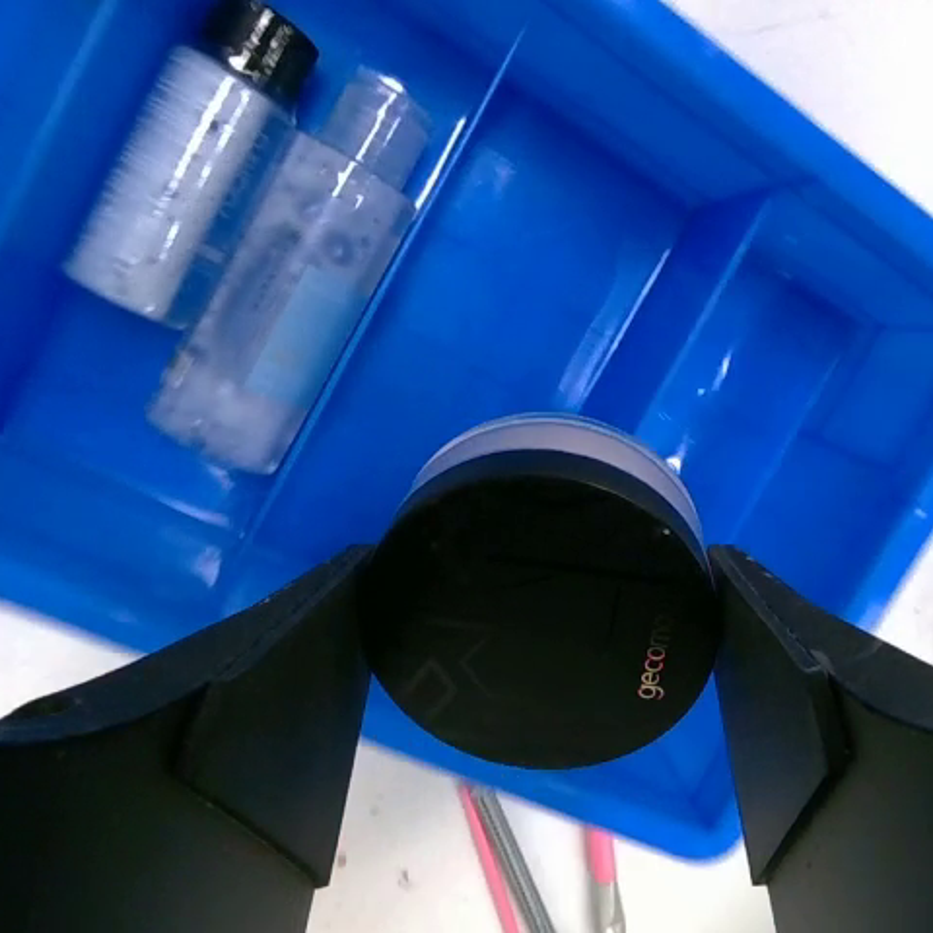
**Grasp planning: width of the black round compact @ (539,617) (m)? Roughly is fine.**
approximately 0.06 meters

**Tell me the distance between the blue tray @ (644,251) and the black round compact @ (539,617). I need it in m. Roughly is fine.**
approximately 0.18 meters

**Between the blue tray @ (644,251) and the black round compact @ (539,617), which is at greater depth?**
the blue tray

